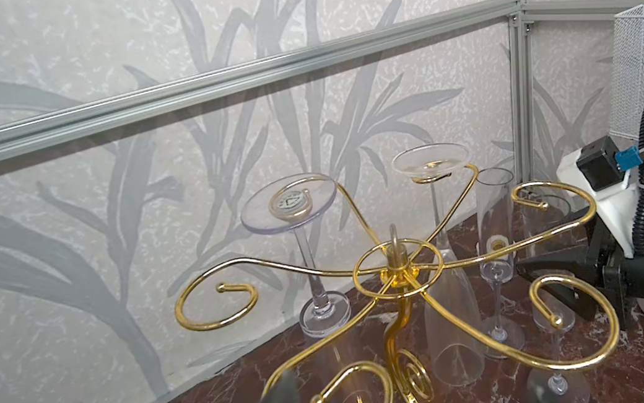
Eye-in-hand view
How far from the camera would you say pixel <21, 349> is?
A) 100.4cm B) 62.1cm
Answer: B
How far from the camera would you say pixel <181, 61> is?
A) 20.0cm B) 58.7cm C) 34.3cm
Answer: B
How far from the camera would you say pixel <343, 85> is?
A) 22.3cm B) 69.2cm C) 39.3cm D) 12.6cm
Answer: B
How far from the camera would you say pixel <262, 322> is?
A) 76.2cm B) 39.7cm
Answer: A
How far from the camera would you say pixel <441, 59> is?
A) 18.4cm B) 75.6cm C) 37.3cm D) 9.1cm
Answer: B
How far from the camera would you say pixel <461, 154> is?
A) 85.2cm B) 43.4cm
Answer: A
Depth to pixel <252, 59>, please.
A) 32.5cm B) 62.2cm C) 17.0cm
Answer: B
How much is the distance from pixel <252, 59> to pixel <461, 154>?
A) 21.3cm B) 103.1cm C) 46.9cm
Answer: C
